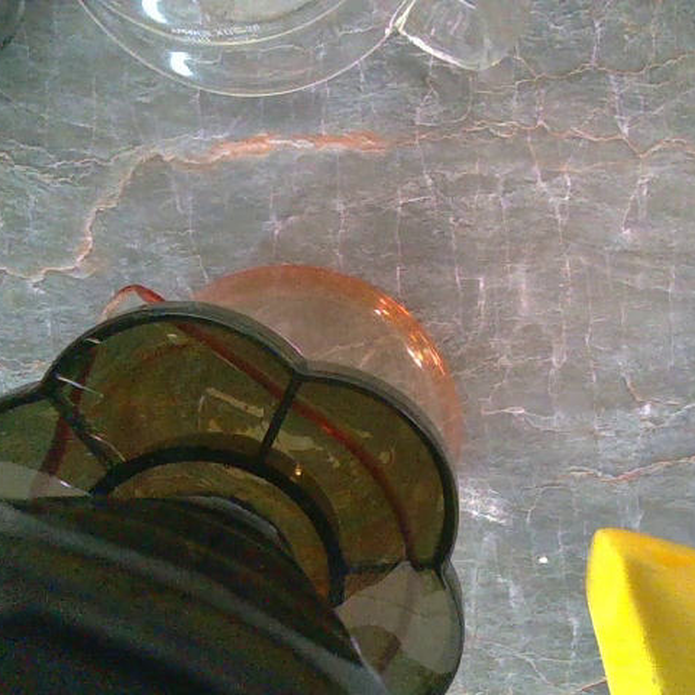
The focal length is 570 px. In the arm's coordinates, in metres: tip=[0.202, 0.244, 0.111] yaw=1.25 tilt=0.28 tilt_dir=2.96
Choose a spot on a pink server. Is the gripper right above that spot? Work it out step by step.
Pink server: pixel (368, 342)
Where the gripper would land: (405, 542)
Error right in the picture ≈ -0.015 m
Error up in the picture ≈ 0.020 m
Picture right, in the arm's axes = (cos(yaw), sin(yaw)) = (cos(1.25), sin(1.25)) = (0.315, 0.949)
Picture up, in the arm's axes = (-sin(yaw), cos(yaw)) = (-0.949, 0.315)
Move = error right × picture right + error up × picture up = -0.015 × (0.315, 0.949) + 0.020 × (-0.949, 0.315) = (-0.024, -0.008) m
Goal = tip + move = (0.202, 0.244) + (-0.024, -0.008) = (0.178, 0.236) m
Length of the move = √((-0.024)² + (-0.008)²) = 0.025 m
Lined up (within 0.02 m)? 0.025 ≥ 0.02, so no
